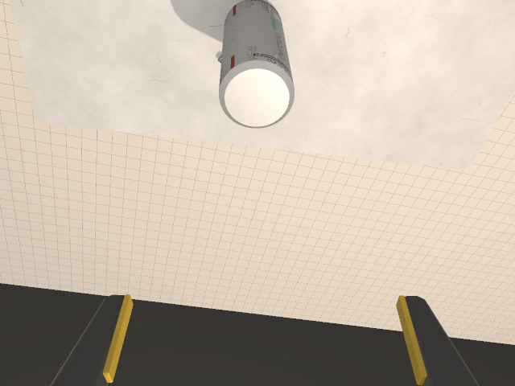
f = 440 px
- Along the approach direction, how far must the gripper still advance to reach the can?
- That'd be 7.8 in.
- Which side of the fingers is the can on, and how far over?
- 0.2 in to the left, more or less.
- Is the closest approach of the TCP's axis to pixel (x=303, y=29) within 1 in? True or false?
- False
